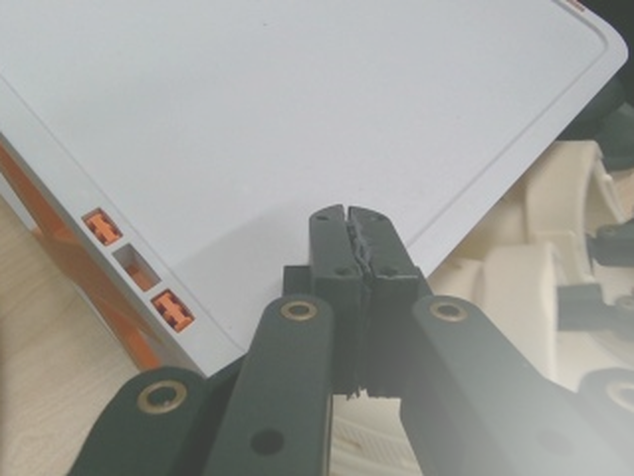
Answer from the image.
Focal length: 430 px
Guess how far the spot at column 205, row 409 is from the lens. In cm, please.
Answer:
5.8
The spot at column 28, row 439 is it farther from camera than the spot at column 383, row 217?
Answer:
yes
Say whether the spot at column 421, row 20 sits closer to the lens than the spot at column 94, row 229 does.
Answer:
no
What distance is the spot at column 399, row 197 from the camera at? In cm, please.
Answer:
11.4
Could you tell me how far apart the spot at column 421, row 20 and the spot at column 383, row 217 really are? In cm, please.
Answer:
11.2
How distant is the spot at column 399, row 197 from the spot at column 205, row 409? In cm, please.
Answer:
7.5
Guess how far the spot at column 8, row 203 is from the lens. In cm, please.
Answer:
26.0
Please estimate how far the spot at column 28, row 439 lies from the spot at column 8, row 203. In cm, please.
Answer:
14.0
